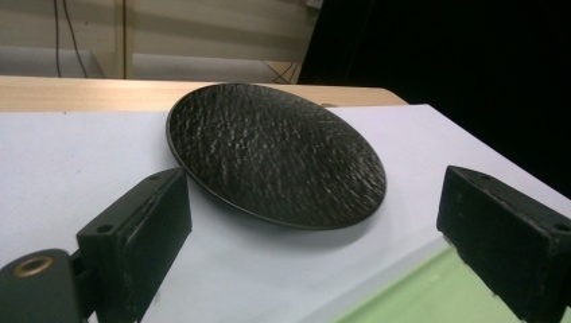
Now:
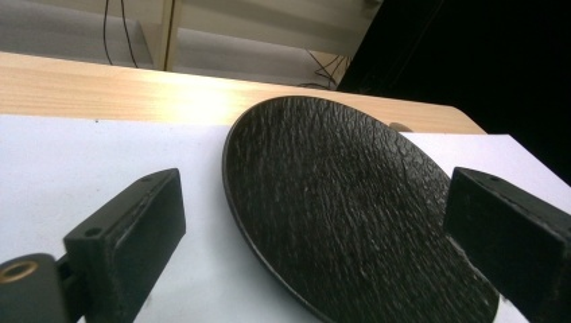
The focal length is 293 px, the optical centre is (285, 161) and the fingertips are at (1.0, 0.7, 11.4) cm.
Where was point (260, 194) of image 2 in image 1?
[198, 148]
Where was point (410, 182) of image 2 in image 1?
[327, 139]
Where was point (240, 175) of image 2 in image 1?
[180, 136]
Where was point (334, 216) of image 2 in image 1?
[259, 162]
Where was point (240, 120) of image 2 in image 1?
[179, 101]
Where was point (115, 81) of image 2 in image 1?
[75, 89]
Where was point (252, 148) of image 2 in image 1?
[191, 120]
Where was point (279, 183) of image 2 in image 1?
[214, 142]
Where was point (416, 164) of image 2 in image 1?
[335, 128]
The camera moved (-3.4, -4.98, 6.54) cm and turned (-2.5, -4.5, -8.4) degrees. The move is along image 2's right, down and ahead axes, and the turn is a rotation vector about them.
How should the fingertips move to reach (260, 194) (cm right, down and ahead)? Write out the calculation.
Same point in image 1: (198, 148)
Lens distortion: small
Corrected for the turn = (198, 148) rotated by (2.5, 4.5, 8.4) degrees = (226, 125)
Disparity in y = 125 - 194 = -69 px
Pixels from centre = 125 - 161 = -36 px
Depth = (focal length * move down - pixels from centre * move ahead) / disparity = (293 * (-4.98) - (-36) * 6.54) / (-69) = (-1459.14 - (-235.44)) / (-69) = -1223.7 / (-69) = 17.7 cm
Right of the camera = (x - centre x) * depth / focal length = (260 - 285) * 17.7 / 293 = -1.5 cm
Down from the camera = (y - centre y) * depth / focal length = (194 - 161) * 17.7 / 293 = 2.0 cm
From the fingertips = (right, down, depth) - fingertips = (-1.5, 2.0, 17.7) - (1.0, 0.7, 11.4) = (-2.5, 1.3, 6.3) cm
If I closed now, would that point be between the fingertips? no
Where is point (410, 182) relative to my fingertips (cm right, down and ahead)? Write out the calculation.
Same point in image 1: (327, 139)
Lens distortion: small
Corrected for the turn = (327, 139) rotated by (2.5, 4.5, 8.4) degrees = (355, 134)
Disparity in x = 355 - 410 = -55 px
Pixels from centre = 355 - 285 = 70 px
Depth = (focal length * move right - pixels from centre * move ahead) / disparity = (293 * (-3.4) - 70 * 6.54) / (-55) = (-996.2 - 457.8) / (-55) = -1454 / (-55) = 26.4 cm
Right of the camera = (x - centre x) * depth / focal length = (410 - 285) * 26.4 / 293 = 11.3 cm
Down from the camera = (y - centre y) * depth / focal length = (182 - 161) * 26.4 / 293 = 1.9 cm
From the fingertips = (right, down, depth) - fingertips = (11.3, 1.9, 26.4) - (1.0, 0.7, 11.4) = (10.3, 1.2, 15.0) cm
If I closed now, would that point be between the fingertips? no
